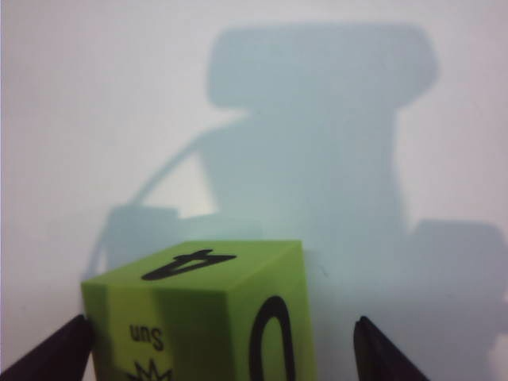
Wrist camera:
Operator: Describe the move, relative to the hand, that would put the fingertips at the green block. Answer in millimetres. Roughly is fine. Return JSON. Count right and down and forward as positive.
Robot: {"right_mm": -1, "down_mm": -13, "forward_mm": -5}
